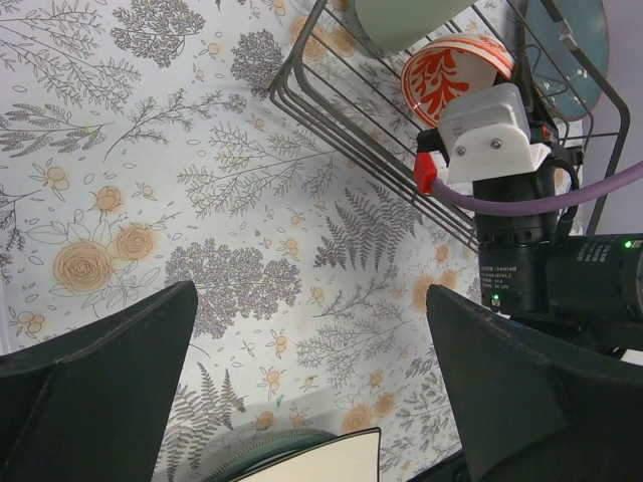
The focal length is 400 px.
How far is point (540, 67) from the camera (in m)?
0.550
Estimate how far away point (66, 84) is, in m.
0.287
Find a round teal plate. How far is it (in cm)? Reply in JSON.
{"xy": [588, 30], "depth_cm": 58.0}
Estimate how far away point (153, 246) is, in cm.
32.5
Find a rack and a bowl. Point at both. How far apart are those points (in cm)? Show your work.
Rack: at (356, 109), depth ~ 41.4 cm
Bowl: at (460, 64), depth ~ 38.5 cm
Offset across the image ~ 10.6 cm
Depth offset = 41.4 - 38.5 = 2.9 cm
Total distance = sqrt(offset across the image**2 + depth offset**2) = sqrt(10.6**2 + 2.9**2) = 11.0 cm
